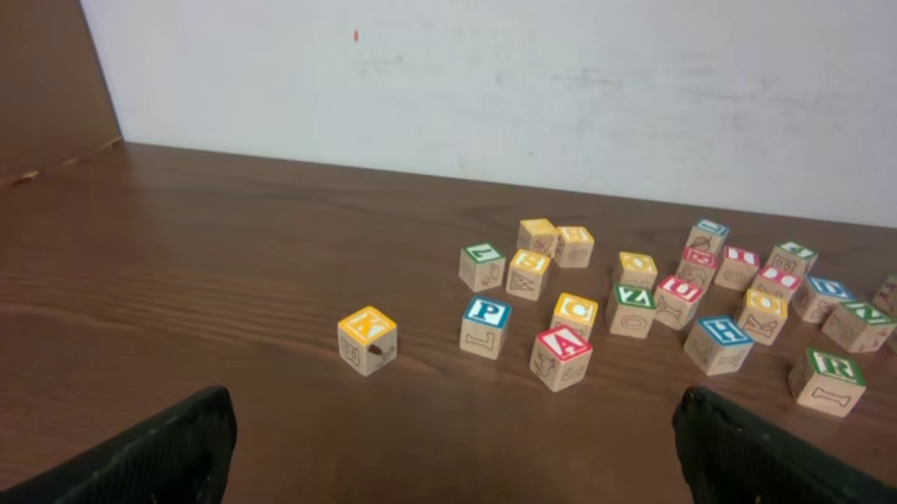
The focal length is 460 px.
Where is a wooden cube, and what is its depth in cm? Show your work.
Pixel: (366, 329)
Endpoints: (342, 356), (394, 322)
Apparent span = √((394 - 342)² + (356 - 322)²) = 62 px
Real span ≈ 4.3 cm
Depth = focal length · real span / apparent span = 460 · 4.3 / 62 = 31.9 cm
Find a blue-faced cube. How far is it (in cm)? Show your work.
Pixel: (487, 314)
Endpoints: (476, 353), (492, 299)
Apparent span = √((492 - 476)² + (353 - 299)²) = 56 px
Real span ≈ 4.1 cm
Depth = focal length · real span / apparent span = 460 · 4.1 / 56 = 33.7 cm
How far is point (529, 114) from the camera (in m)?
0.567
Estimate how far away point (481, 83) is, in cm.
55.5
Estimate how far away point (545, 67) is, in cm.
53.7
